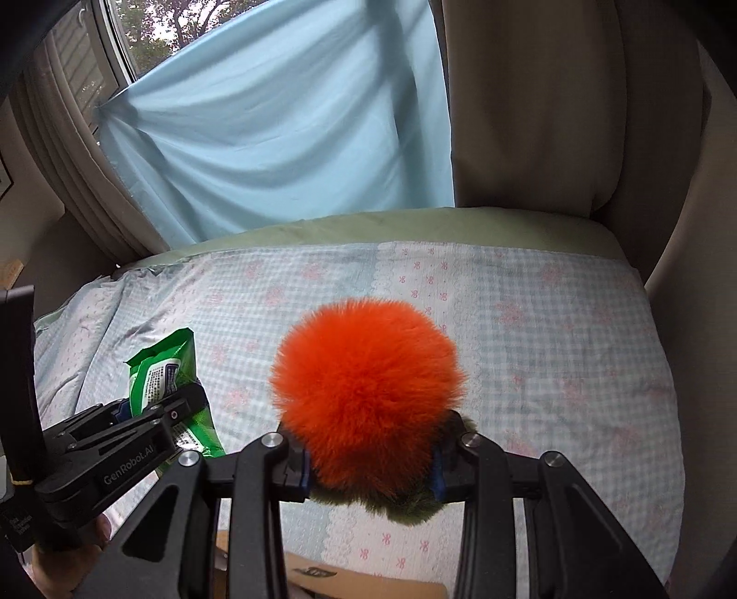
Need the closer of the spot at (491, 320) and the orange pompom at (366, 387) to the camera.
orange pompom at (366, 387)
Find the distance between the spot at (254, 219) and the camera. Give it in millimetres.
965
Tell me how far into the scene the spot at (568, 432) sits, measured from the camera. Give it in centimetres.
27.8
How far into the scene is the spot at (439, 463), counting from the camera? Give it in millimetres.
71
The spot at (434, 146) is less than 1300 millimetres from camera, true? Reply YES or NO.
YES.
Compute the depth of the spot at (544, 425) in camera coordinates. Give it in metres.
0.295
